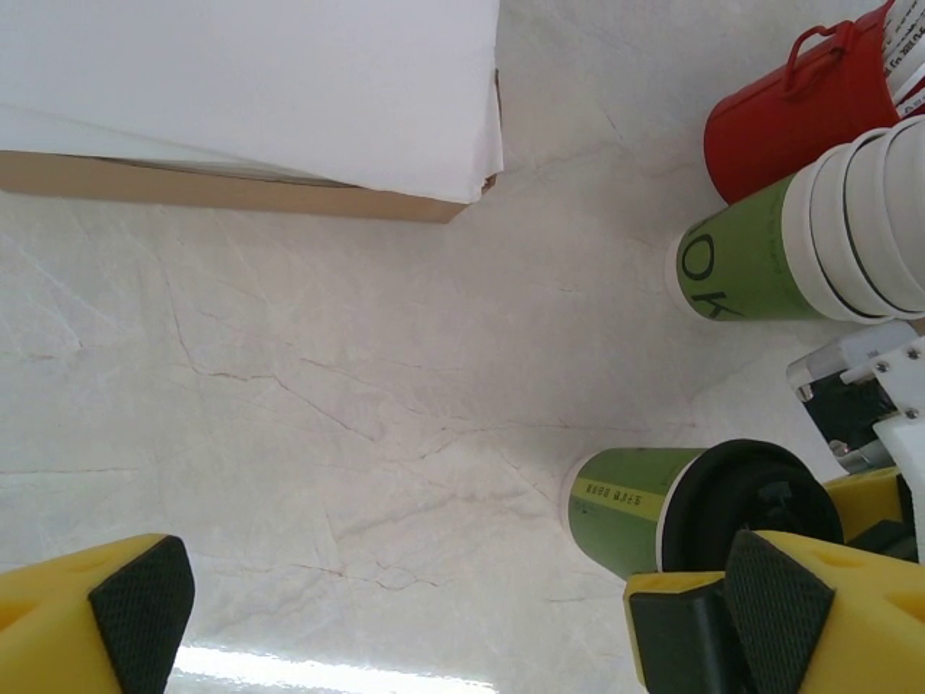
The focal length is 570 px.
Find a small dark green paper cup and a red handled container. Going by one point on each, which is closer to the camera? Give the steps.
Small dark green paper cup: at (625, 499), depth ≈ 26.4 cm
Red handled container: at (802, 101), depth ≈ 31.5 cm
Depths: 26.4 < 31.5
Closer: small dark green paper cup
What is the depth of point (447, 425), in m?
0.305
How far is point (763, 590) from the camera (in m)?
0.083
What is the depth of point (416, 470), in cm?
29.8
